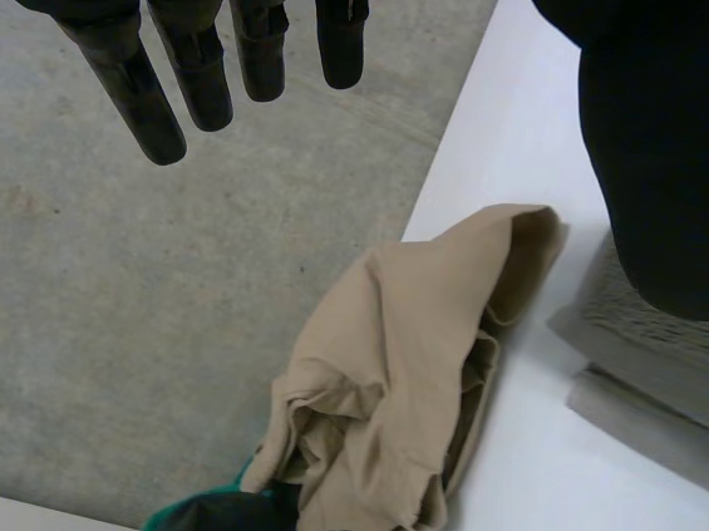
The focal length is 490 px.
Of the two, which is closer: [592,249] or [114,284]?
[592,249]

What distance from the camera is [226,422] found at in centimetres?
59.6

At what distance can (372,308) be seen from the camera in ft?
1.312

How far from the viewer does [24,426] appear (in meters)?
0.552

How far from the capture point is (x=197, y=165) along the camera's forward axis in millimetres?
560

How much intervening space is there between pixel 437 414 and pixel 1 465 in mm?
544

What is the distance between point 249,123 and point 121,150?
0.468 ft

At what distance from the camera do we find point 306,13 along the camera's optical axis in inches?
22.25

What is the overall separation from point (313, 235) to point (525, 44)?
301mm

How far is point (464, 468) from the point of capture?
11.19 inches

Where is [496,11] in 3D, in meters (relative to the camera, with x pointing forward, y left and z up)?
(0.592, -0.171, 0.306)

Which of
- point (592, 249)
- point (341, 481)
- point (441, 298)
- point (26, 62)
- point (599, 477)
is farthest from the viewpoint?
point (26, 62)

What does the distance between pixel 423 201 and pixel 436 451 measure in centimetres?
36.8

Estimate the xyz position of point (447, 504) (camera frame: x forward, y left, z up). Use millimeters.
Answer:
(288, -55, -141)

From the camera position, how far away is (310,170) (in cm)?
58.5

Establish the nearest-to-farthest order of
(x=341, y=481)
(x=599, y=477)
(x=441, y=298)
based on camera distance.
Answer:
(x=599, y=477)
(x=441, y=298)
(x=341, y=481)

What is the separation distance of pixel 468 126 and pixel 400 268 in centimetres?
23.0

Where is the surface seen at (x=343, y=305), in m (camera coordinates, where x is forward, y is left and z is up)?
(0.418, 0.009, -0.034)

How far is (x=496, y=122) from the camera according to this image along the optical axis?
44.7 cm

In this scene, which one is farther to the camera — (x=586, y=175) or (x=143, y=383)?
(x=143, y=383)

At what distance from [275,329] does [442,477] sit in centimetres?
35.2

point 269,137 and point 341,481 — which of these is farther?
point 269,137

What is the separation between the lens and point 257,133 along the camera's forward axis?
569 mm
